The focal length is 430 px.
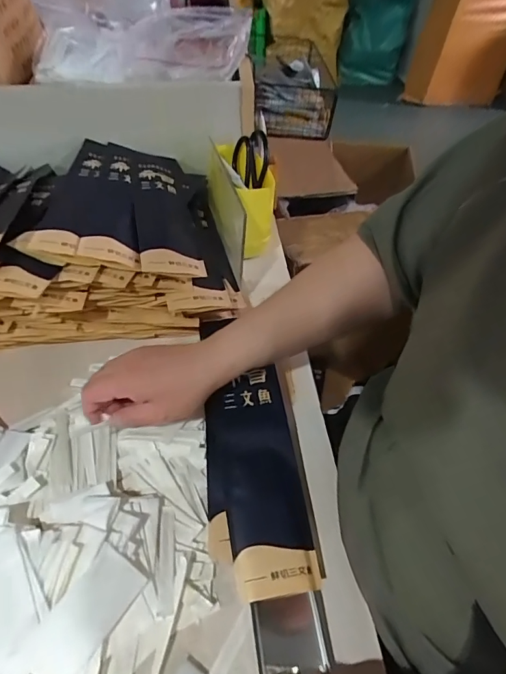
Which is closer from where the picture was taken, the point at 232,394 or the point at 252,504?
the point at 252,504

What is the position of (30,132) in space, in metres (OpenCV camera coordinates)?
(-0.339, -0.312, 0.653)

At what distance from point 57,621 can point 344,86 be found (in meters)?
2.787

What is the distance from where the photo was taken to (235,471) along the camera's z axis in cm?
40.6

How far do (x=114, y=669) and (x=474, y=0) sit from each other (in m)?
2.771

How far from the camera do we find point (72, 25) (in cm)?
54.9

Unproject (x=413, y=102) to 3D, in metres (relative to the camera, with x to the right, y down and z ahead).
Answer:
(0.911, -1.330, 2.425)

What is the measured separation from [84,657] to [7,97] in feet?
2.158

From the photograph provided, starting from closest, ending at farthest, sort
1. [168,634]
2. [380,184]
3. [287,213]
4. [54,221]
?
[168,634] < [54,221] < [287,213] < [380,184]

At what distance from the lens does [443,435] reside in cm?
26.7

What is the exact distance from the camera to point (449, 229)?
0.999 feet

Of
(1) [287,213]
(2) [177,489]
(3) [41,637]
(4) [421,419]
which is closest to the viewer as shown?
(4) [421,419]

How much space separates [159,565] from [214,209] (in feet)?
1.498

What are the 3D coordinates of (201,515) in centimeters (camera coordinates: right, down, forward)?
(-4.9, 17.1, 40.9)

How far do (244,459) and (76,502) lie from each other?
0.526ft

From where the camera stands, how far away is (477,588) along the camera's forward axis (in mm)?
261

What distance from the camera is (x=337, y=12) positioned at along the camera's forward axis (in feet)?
7.315

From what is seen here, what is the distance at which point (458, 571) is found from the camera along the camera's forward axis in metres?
0.274

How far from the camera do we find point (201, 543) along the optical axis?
395 mm

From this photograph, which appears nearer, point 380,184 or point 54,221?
point 54,221

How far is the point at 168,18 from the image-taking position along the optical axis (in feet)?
2.013

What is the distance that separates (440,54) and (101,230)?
2305 mm

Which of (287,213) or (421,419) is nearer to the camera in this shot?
(421,419)
